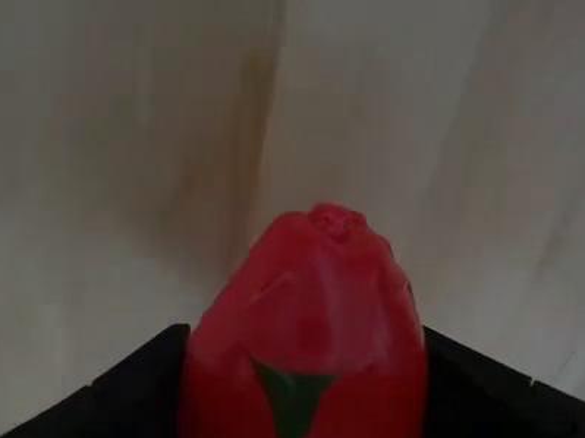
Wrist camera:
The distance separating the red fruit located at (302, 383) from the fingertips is 0.037 m.
